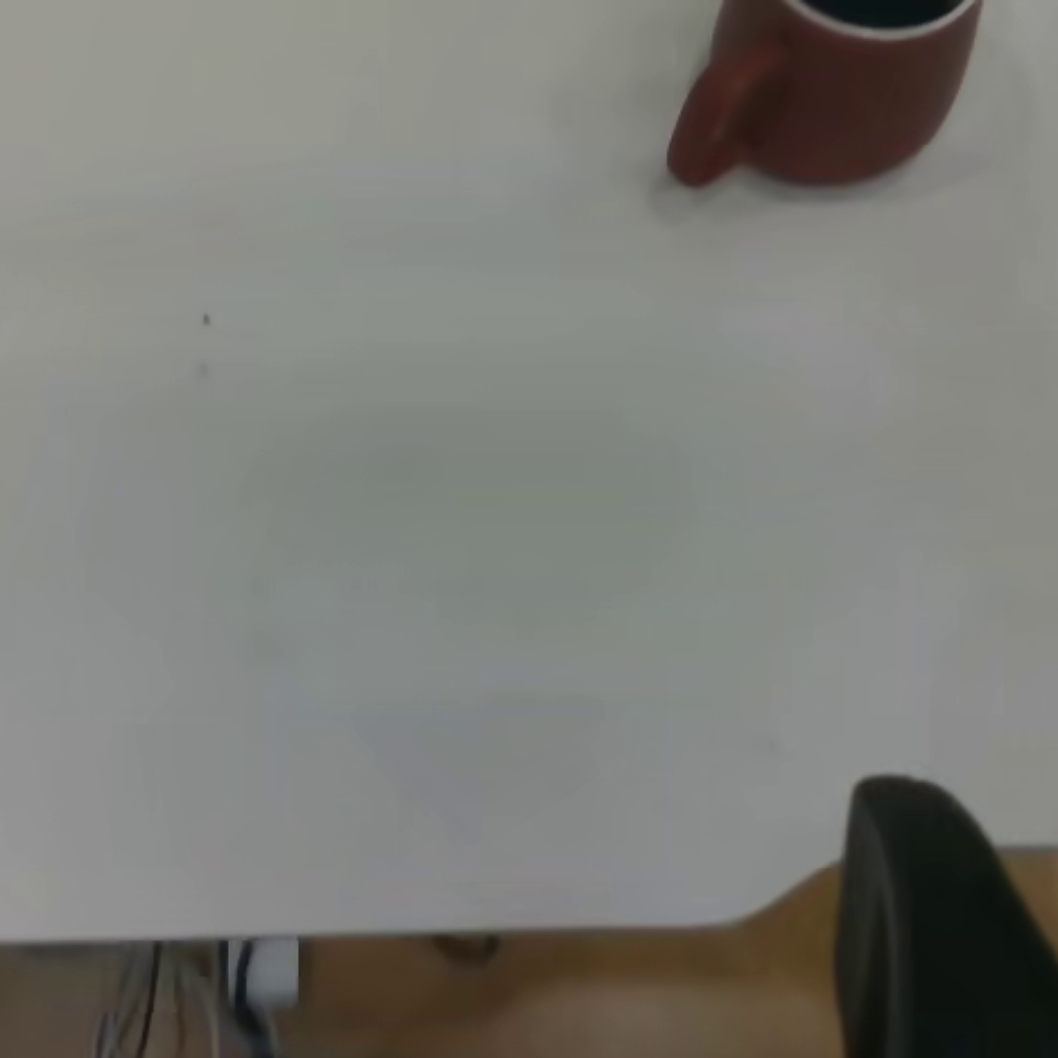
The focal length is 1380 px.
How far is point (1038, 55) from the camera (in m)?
0.574
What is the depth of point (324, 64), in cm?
57.9
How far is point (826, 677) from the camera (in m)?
0.487
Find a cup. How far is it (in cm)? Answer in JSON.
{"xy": [821, 91], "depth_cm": 48.9}
